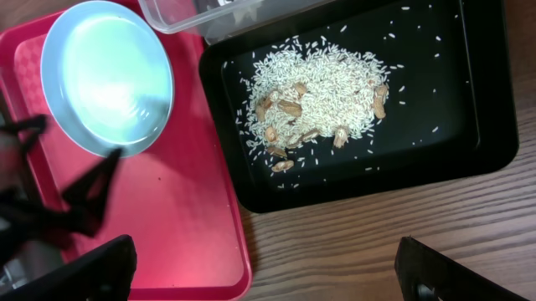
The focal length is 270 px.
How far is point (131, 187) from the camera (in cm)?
37.6
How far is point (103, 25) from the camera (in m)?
0.324
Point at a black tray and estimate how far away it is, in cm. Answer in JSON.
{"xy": [470, 149], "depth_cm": 28.0}
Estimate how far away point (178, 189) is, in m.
0.361
